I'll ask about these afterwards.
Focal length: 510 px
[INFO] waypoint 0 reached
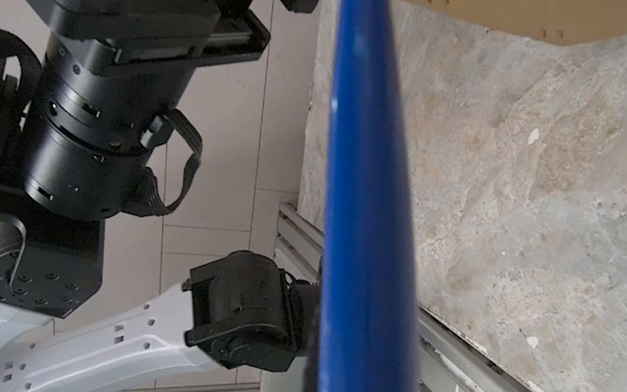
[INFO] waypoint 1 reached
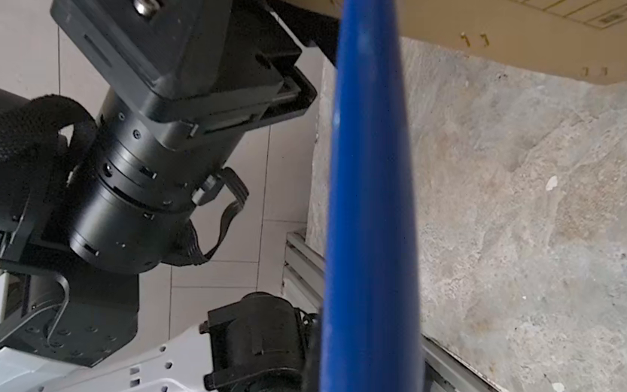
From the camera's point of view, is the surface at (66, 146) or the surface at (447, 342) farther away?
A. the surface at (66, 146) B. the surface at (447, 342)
B
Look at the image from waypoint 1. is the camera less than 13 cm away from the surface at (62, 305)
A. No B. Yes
A
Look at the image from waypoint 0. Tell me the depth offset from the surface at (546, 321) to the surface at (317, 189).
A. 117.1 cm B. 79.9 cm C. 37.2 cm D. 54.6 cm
C
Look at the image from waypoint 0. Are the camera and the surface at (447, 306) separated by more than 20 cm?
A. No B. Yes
B
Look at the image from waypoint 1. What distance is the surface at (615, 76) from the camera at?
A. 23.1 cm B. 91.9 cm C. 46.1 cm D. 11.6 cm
A
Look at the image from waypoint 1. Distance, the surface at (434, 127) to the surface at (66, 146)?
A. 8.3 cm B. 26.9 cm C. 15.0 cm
B
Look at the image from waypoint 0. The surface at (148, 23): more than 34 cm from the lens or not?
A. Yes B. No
B
